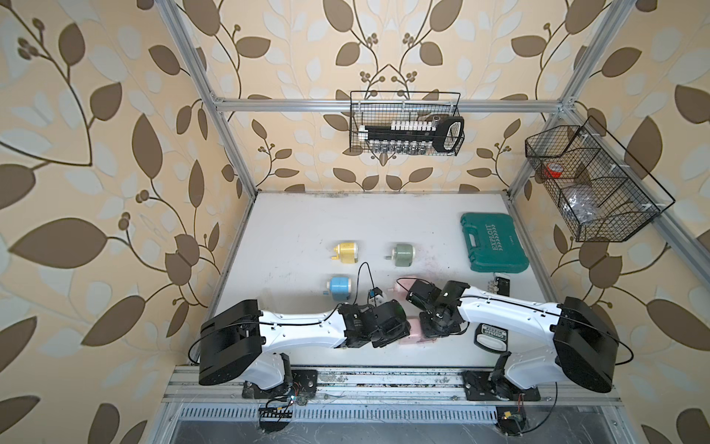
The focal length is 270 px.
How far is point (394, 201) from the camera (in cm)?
121.8
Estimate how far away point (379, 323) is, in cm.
60.1
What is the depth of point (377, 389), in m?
0.754
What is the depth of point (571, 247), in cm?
92.7
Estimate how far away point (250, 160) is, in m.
1.135
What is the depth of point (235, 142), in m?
1.072
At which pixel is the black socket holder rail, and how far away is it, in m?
(446, 132), 0.847 m
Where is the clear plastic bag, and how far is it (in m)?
(575, 204), 0.715 m
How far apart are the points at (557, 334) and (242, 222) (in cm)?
114.4
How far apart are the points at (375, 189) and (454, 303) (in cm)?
75.6
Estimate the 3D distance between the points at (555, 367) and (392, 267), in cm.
56.4
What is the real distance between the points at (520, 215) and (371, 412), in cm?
98.5
